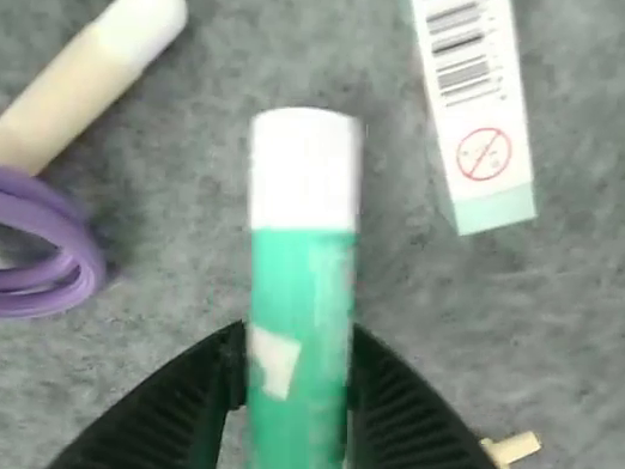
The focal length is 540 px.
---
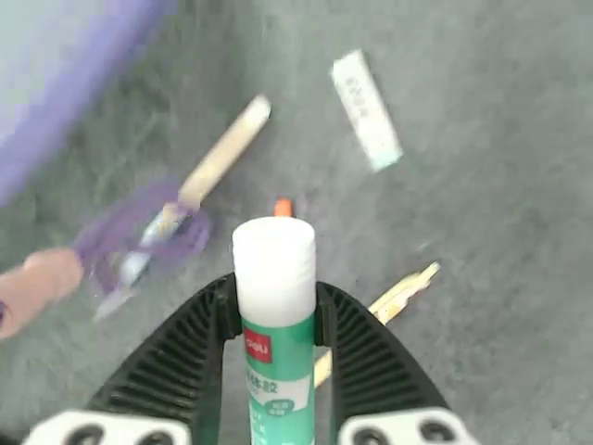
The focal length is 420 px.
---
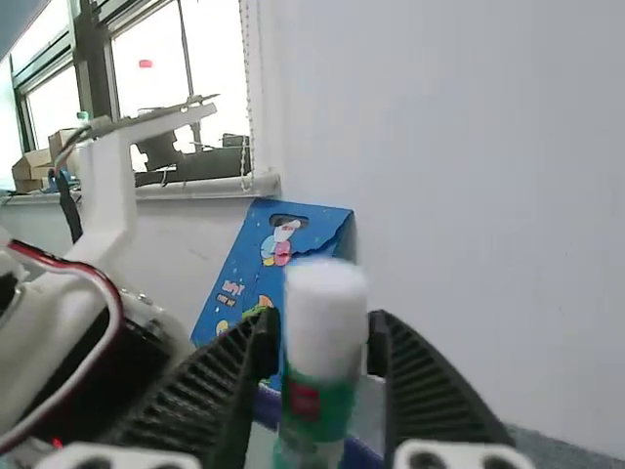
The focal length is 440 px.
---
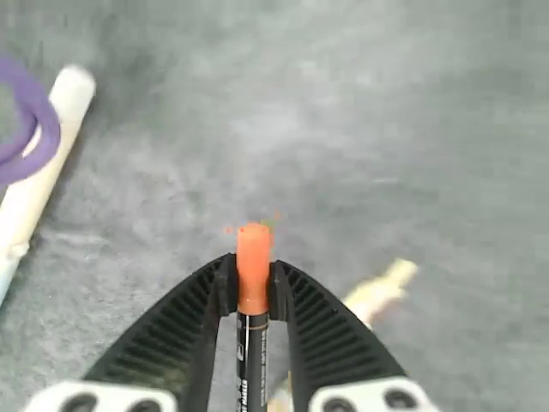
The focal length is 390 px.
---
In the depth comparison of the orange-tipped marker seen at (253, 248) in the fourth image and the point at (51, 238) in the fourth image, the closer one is the orange-tipped marker seen at (253, 248) in the fourth image.
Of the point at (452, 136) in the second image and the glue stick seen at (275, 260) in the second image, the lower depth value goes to the glue stick seen at (275, 260) in the second image.
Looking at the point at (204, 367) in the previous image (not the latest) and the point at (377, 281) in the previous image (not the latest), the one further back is the point at (377, 281) in the previous image (not the latest).
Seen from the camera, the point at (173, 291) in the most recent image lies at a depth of 10.8 cm.
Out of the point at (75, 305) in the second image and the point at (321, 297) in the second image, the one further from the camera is the point at (75, 305) in the second image.
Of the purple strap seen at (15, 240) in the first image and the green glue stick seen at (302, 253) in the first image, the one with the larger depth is the purple strap.
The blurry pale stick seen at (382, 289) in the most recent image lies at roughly 16.1 cm from the camera.
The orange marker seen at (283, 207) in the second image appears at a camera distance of 24.6 cm.
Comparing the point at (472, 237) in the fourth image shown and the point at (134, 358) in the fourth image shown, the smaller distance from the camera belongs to the point at (134, 358) in the fourth image shown.
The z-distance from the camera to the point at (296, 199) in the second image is 24.8 cm.
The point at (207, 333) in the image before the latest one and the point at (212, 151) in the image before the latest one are 30.5 cm apart.
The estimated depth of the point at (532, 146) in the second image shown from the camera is 25.5 cm.
